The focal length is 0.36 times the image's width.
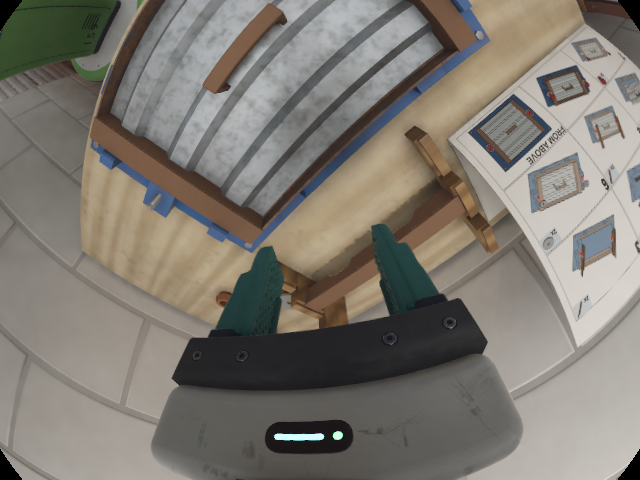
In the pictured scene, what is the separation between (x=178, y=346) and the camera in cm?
42.4

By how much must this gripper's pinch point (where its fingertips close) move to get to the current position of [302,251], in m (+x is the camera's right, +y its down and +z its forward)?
(-0.031, 0.009, 0.206)

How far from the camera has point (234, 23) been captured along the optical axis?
14.2cm

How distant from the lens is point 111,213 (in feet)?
0.92

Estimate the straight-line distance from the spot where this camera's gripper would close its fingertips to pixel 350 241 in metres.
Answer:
0.20

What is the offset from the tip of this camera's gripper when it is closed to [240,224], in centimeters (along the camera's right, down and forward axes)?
(-10.0, -2.8, 11.5)

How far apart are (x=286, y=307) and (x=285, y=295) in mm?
41

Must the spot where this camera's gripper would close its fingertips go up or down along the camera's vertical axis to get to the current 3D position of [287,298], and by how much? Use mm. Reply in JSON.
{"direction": "down", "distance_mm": 99}

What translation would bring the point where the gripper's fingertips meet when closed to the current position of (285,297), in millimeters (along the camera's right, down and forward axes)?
(-67, 96, 257)

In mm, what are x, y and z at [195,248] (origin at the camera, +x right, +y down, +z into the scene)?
(-206, 14, 344)

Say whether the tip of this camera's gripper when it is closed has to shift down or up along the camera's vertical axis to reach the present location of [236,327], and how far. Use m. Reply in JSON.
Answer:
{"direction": "down", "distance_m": 0.027}

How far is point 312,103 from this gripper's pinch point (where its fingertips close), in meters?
0.15

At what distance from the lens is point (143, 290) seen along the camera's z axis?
17.06 inches

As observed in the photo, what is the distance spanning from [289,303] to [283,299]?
0.02 meters

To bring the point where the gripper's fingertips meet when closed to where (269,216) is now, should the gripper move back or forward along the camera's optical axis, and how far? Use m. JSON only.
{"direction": "forward", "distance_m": 0.126}

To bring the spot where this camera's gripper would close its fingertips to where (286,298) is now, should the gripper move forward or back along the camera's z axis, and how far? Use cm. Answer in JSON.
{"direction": "forward", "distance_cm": 25.9}

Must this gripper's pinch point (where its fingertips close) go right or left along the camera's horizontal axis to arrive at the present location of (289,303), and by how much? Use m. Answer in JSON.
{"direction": "left", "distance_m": 0.062}

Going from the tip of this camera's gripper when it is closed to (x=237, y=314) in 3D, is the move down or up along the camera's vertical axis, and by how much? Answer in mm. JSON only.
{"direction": "down", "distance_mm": 24}

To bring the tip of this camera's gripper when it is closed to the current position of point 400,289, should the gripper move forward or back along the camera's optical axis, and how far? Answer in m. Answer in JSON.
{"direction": "back", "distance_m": 0.067}
